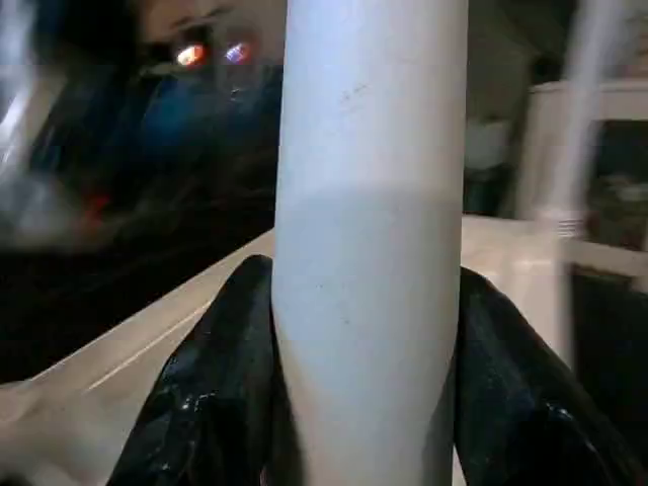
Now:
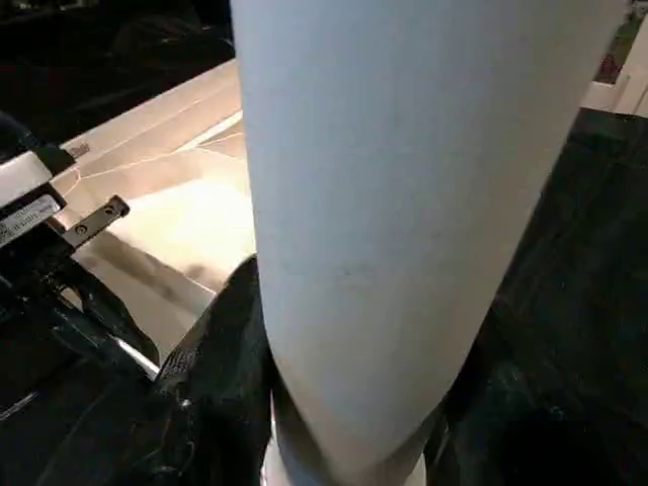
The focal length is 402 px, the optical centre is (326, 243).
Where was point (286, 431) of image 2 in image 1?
on the gripper
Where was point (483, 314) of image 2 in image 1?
on the gripper
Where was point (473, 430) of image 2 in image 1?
on the gripper
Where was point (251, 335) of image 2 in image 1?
on the gripper
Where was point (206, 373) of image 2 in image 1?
on the gripper
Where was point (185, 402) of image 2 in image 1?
on the gripper
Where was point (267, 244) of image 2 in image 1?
moved
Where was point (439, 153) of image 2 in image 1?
out of view
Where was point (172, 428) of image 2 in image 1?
on the gripper
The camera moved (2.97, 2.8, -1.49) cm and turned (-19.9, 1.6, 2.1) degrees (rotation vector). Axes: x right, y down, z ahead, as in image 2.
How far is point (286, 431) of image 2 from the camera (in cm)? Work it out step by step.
Match in image 1: it moves with the camera, so can't triangulate
Estimated depth ≈ 8.6 cm
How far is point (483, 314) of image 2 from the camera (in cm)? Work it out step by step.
Match in image 1: it moves with the camera, so can't triangulate
Estimated depth ≈ 6.7 cm
